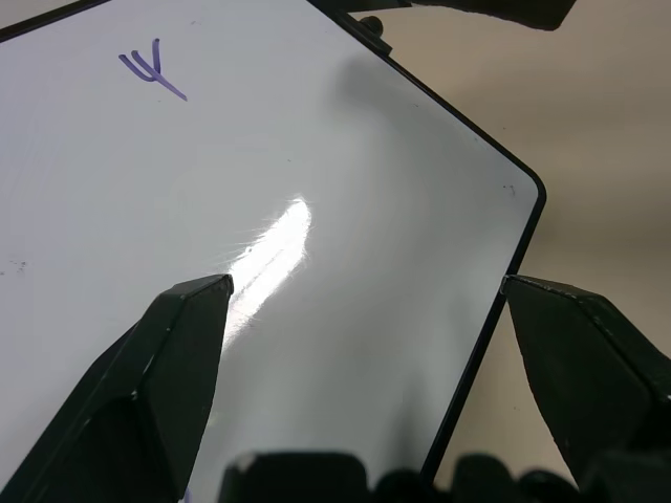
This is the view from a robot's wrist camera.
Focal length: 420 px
nearer item, the surface at (435, 398) vs the surface at (384, 231) ... The surface at (435, 398)
larger camera distance the surface at (512, 223) or the surface at (203, 115) ... The surface at (512, 223)
est. distance the surface at (346, 87) to the surface at (512, 223) ... 97 mm
lens-to-surface at (19, 308) distance ... 108 mm
